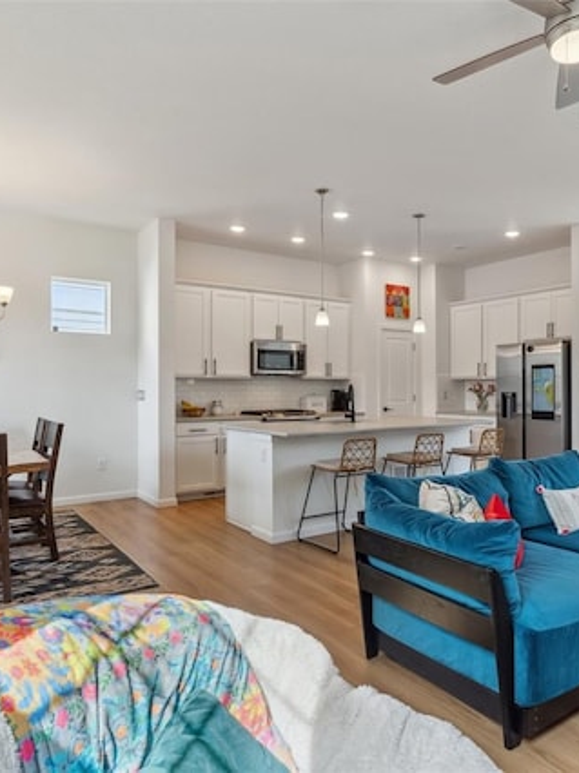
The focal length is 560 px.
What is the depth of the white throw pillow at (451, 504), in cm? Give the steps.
Edge pixels: (418, 492), (483, 510)
True size ~ 32.1 cm
Size in pixels = sqrt((483 - 418)**2 + (510 - 492)**2) = 67 px
Depth = focal length * true size / size in pixels = 560 * 32.1 / 67 = 268.3 cm
